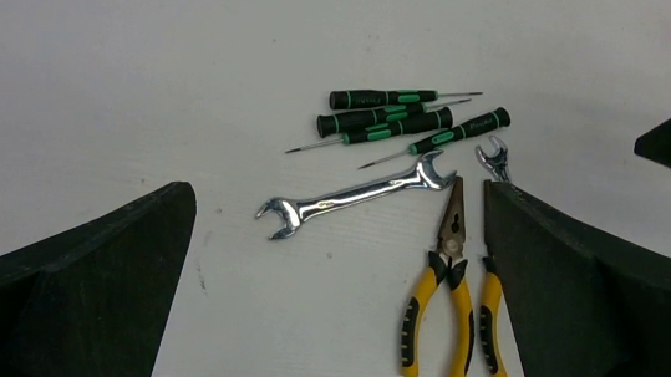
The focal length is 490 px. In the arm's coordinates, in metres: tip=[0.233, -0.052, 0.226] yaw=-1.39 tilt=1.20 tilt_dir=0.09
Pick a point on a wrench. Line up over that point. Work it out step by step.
Wrench: at (295, 212)
Spot straight below the gripper: (287, 251)
Error right in the picture ≈ 0.006 m
Error up in the picture ≈ 0.030 m
Picture right, in the arm's axes = (cos(yaw), sin(yaw)) = (cos(-1.39), sin(-1.39)) = (0.180, -0.984)
Picture up, in the arm's axes = (-sin(yaw), cos(yaw)) = (0.984, 0.180)
Move = error right · picture right + error up · picture up = 0.006 · (0.180, -0.984) + 0.030 · (0.984, 0.180) = (0.031, -0.001) m
Target = tip + move = (0.233, -0.052) + (0.031, -0.001) = (0.264, -0.053) m
Distance to move = √(0.031² + (-0.001)²) = 0.031 m
Lined up to begin with (within 0.02 m)? 0.031 ≥ 0.02, so no
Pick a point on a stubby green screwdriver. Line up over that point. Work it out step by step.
Stubby green screwdriver: at (494, 120)
Spot straight below the gripper: (287, 251)
Error right in the picture ≈ 0.178 m
Error up in the picture ≈ 0.115 m
Picture right, in the arm's axes = (cos(yaw), sin(yaw)) = (cos(-1.39), sin(-1.39)) = (0.180, -0.984)
Picture up, in the arm's axes = (-sin(yaw), cos(yaw)) = (0.984, 0.180)
Move = error right · picture right + error up · picture up = 0.178 · (0.180, -0.984) + 0.115 · (0.984, 0.180) = (0.145, -0.154) m
Target = tip + move = (0.233, -0.052) + (0.145, -0.154) = (0.378, -0.206) m
Distance to move = √(0.145² + (-0.154)²) = 0.212 m
Lined up to begin with (within 0.02 m)? 0.212 ≥ 0.02, so no
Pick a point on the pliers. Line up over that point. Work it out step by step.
Pliers: at (447, 263)
Spot straight below the gripper: (287, 251)
Error right in the picture ≈ 0.128 m
Error up in the picture ≈ -0.008 m
Picture right, in the arm's axes = (cos(yaw), sin(yaw)) = (cos(-1.39), sin(-1.39)) = (0.180, -0.984)
Picture up, in the arm's axes = (-sin(yaw), cos(yaw)) = (0.984, 0.180)
Move = error right · picture right + error up · picture up = 0.128 · (0.180, -0.984) + (-0.008) · (0.984, 0.180) = (0.015, -0.127) m
Target = tip + move = (0.233, -0.052) + (0.015, -0.127) = (0.248, -0.179) m
Distance to move = √(0.015² + (-0.127)²) = 0.128 m
Lined up to begin with (within 0.02 m)? 0.128 ≥ 0.02, so no
